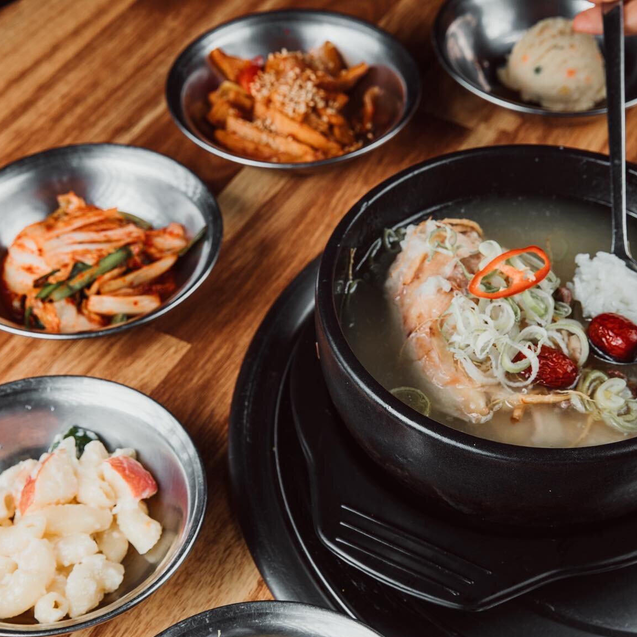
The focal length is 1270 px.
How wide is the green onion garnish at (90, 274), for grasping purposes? 0.9 cm
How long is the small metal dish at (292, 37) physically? 12.3 cm
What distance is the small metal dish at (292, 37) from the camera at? 64.3 cm
